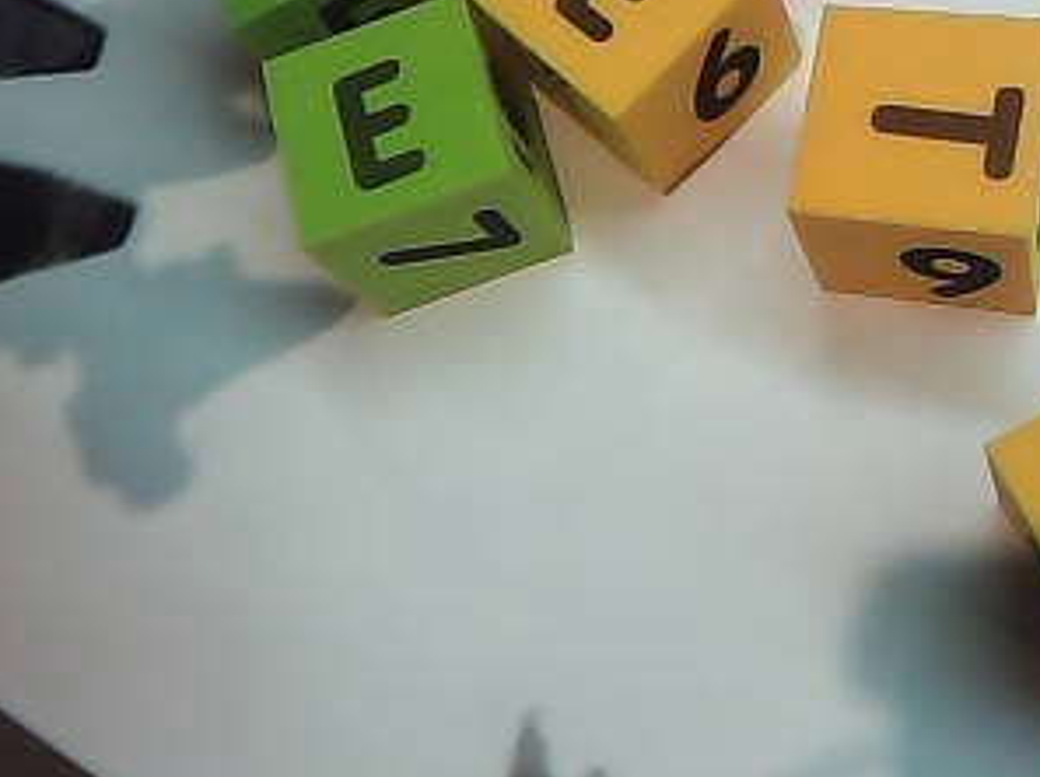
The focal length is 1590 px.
[request] is the green D-and-E cube at [421, 173] thinner than 10 cm across
[reply] yes
[request] Quick one: depth of the green D-and-E cube at [421, 173] (centimeters)?
[reply] 35.5
